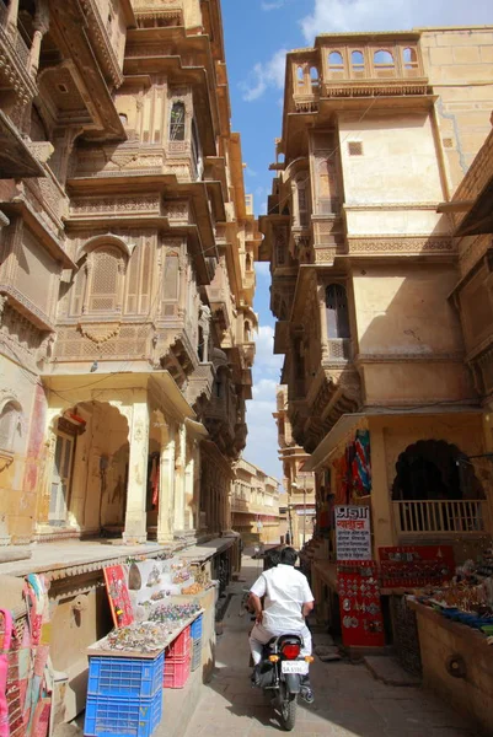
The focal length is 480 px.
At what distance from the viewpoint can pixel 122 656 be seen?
4.36 metres

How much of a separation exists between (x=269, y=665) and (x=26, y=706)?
2.43 metres

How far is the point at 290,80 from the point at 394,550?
50.0ft

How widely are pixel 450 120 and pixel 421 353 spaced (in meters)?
7.61

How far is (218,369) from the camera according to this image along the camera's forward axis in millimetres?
22516

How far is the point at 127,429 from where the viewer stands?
50.1 ft

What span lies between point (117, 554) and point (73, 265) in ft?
25.4

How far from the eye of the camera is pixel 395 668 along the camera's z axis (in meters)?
8.04

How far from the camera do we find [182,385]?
1474 cm

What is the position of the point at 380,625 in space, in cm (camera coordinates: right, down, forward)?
(262, 503, 945)

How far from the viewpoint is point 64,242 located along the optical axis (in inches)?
512

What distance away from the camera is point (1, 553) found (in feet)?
20.7

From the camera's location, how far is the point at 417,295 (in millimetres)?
12977

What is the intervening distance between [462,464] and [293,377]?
27.4 ft

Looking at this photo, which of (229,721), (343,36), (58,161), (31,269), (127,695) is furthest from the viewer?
(343,36)

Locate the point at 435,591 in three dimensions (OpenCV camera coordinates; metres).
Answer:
(3.02, 3.56, 7.72)

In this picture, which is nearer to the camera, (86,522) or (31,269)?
(31,269)

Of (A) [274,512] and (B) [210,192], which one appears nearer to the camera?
(B) [210,192]

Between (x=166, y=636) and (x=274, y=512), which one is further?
(x=274, y=512)

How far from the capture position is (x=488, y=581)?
20.4 ft

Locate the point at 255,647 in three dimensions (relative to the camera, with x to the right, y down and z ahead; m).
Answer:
(0.10, 3.12, 5.39)

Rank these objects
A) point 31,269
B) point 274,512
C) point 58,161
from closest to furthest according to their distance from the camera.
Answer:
point 31,269 < point 58,161 < point 274,512

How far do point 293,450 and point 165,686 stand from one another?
1430 inches
